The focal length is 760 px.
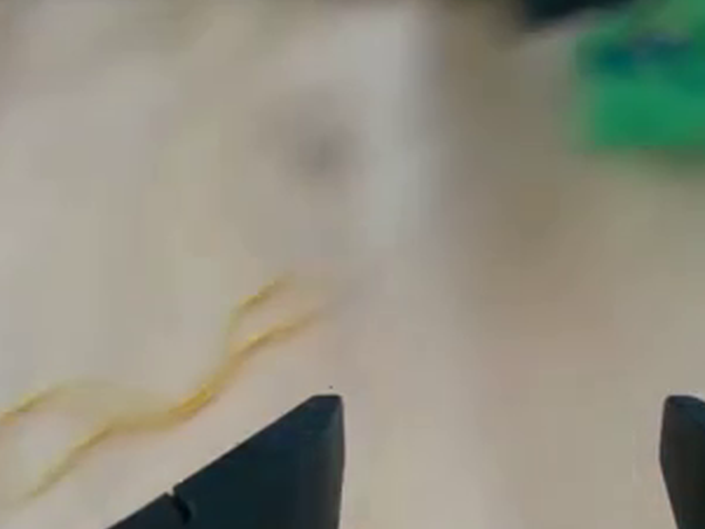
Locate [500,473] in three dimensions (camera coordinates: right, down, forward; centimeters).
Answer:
(5.9, 8.4, 29.7)

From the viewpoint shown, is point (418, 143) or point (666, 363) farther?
point (418, 143)

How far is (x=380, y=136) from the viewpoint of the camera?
1.411ft

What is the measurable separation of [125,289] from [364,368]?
0.12 metres

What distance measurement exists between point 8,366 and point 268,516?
0.29 meters

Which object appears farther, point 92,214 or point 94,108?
point 94,108

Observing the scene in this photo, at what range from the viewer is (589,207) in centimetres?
39.8

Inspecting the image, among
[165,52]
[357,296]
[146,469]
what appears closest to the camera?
[146,469]

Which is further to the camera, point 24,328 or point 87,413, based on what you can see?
point 24,328

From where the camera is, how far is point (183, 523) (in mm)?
68

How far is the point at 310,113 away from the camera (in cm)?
44.2

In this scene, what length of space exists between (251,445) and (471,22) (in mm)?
471

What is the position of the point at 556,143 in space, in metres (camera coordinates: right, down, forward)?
(0.118, -0.069, 0.431)

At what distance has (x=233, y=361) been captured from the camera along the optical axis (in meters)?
0.33

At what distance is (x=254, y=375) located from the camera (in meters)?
0.33

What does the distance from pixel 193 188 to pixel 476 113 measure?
16.8 cm

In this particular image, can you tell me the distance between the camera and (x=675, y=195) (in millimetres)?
405

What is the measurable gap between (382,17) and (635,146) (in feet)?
0.63

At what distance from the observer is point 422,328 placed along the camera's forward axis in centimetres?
34.4

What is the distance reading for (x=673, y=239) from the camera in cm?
38.2

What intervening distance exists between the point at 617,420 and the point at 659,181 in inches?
6.38

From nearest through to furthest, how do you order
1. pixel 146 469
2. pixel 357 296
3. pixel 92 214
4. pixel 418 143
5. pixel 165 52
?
1. pixel 146 469
2. pixel 357 296
3. pixel 92 214
4. pixel 418 143
5. pixel 165 52

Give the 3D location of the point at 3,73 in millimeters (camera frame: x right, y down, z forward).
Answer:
(-195, -107, 459)
